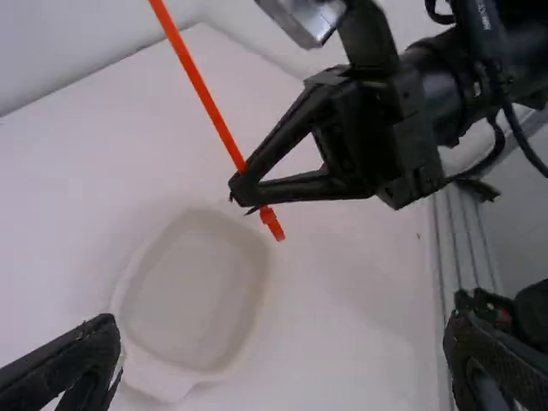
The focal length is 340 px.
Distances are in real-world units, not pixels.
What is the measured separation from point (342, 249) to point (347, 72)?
0.37m

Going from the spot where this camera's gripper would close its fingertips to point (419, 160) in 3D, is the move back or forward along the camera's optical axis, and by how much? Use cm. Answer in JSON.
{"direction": "forward", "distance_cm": 7.4}

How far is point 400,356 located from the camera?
1.472ft

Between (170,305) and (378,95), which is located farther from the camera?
(170,305)

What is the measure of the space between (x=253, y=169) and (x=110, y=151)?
350 millimetres

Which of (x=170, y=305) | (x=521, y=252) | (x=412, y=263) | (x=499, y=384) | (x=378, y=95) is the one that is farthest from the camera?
(x=521, y=252)

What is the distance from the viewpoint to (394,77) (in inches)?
6.13

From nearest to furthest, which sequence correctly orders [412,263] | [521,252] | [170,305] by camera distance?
[170,305] < [412,263] < [521,252]

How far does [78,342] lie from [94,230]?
13.65 inches

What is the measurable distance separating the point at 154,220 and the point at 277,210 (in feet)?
0.61

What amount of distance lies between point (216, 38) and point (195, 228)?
1.943 ft

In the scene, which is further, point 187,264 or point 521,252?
point 521,252

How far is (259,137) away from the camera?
62.7 centimetres

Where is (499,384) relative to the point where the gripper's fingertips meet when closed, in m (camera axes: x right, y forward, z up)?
(0.047, -0.023, -0.004)

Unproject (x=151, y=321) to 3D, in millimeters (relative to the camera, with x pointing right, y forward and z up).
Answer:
(-134, 342, -116)

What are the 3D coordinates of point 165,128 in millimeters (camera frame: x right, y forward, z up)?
(-186, 535, 128)

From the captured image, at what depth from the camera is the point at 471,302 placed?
0.51 m

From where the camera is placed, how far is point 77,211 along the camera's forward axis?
38.5 cm

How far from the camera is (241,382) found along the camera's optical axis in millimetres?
342

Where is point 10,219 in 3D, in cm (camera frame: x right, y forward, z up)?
(-28.5, 34.8, -1.1)

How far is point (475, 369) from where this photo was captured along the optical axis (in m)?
0.08

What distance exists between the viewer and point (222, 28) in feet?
2.78

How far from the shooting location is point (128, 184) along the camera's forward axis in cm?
43.8

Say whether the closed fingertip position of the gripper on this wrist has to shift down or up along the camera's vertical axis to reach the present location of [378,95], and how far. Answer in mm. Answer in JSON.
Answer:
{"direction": "up", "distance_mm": 91}

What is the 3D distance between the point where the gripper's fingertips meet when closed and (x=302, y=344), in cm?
33.0

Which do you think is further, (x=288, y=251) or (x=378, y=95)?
(x=288, y=251)

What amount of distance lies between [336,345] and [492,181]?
73.3cm
